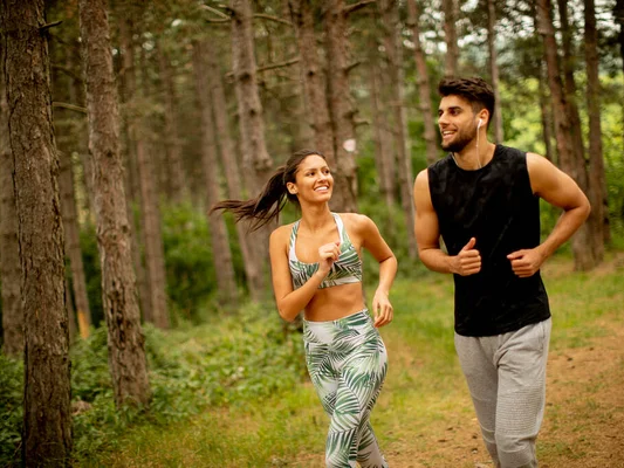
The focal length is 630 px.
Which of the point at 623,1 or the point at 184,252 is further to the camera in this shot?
the point at 184,252

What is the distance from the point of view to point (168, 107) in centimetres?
2163

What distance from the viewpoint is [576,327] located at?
9833 millimetres

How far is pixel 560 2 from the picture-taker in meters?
15.3

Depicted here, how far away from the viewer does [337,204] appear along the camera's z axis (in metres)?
9.42

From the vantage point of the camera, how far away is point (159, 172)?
34.6 meters

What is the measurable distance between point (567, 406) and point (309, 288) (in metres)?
4.04

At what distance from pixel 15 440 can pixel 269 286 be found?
15.2 m

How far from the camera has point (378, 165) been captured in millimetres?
27940

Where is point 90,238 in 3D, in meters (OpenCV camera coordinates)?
(-8.47, 0.16, 24.26)

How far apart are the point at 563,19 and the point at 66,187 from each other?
522 inches

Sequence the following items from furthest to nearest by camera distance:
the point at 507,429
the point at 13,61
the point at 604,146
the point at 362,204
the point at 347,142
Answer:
the point at 362,204
the point at 604,146
the point at 347,142
the point at 13,61
the point at 507,429

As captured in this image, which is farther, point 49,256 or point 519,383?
point 49,256

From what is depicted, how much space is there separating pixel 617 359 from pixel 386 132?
18425 mm

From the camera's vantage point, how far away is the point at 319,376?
4.36 metres

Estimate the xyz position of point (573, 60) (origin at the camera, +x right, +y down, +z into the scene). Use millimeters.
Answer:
(6260, -4169, 15077)

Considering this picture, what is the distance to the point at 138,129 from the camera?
14769mm

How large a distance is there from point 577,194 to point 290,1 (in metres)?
7.08

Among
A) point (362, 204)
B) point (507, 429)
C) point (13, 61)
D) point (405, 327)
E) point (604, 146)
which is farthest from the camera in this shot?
point (362, 204)

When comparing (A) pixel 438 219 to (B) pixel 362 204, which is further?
(B) pixel 362 204

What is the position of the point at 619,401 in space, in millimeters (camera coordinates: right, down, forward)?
(3139, 1713, 6406)

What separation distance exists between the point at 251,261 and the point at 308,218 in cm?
1430

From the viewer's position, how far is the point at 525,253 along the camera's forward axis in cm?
369
